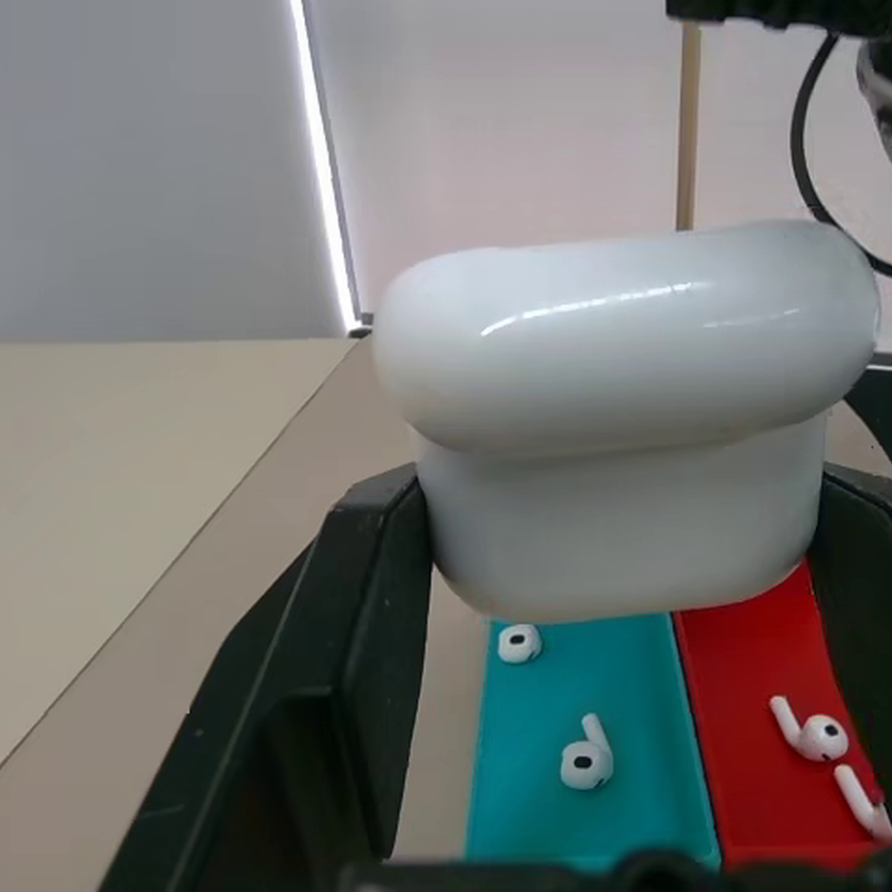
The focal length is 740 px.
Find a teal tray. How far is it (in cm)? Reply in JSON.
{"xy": [614, 669], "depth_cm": 29.3}
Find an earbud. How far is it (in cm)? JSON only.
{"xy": [820, 742], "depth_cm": 25.1}
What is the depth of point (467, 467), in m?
0.084
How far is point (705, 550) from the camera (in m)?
0.089
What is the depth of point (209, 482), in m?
0.466
